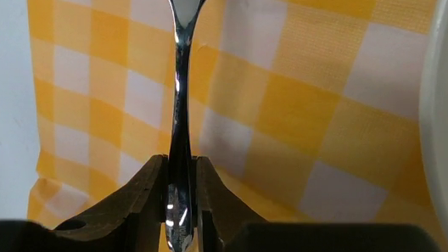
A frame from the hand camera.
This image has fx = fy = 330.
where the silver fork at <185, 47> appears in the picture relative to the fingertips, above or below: above
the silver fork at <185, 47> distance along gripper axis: 19 mm
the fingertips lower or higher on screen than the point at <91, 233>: higher
